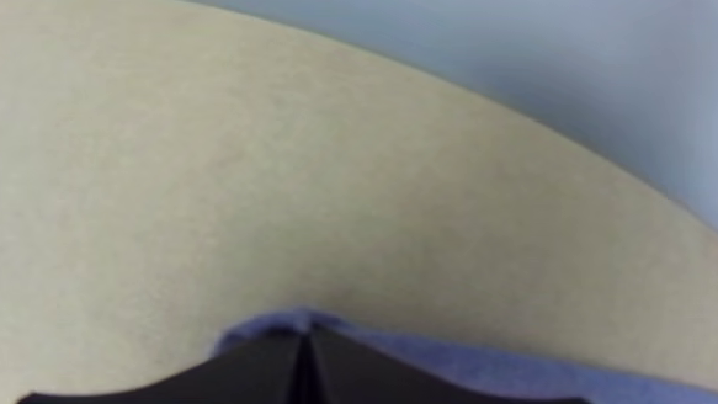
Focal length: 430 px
### Identify the one closer to the camera: pixel (209, 373) or pixel (85, 0).
Pixel (209, 373)

### So how far away from us is pixel (60, 282) in this picture (centimetres)?
12.8 cm

### Along the viewing direction, how far away is pixel (469, 355) (centimetres)?
15.1 cm

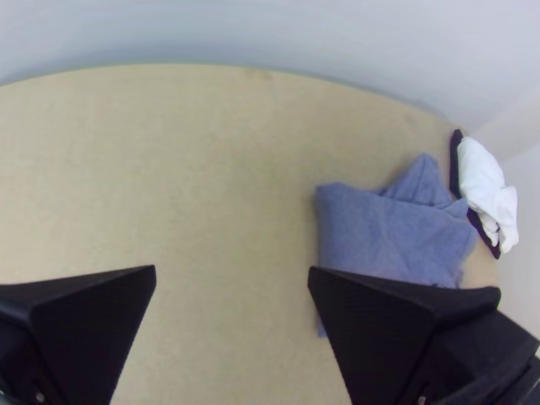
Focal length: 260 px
### Identify the one closer to the camera: pixel (349, 105) or pixel (125, 84).
Pixel (125, 84)

### So how far away from us is pixel (235, 88) in this picture (centimetres)?
32.2 cm

### Along the viewing direction, how far away is pixel (355, 253) (centimetres)?
27.5 cm

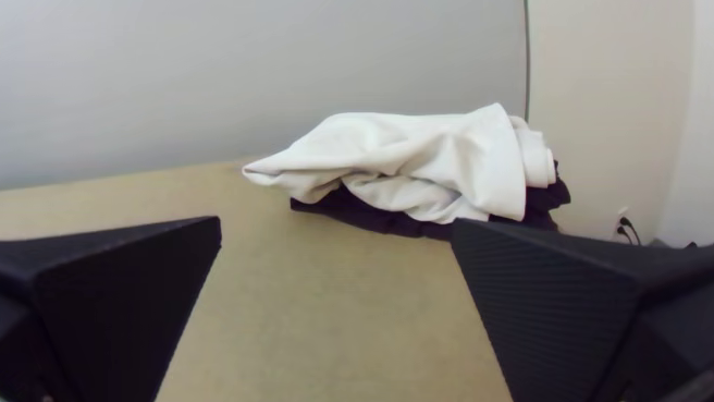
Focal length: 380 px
### Identify the one closer to the camera: pixel (318, 216) or pixel (518, 89).
Pixel (318, 216)

### So how far away from us is pixel (273, 263) in this picture (centimetres)?
32.3 cm

### Along the viewing direction, how far away is pixel (430, 126) (centimetres)?
38.8 cm

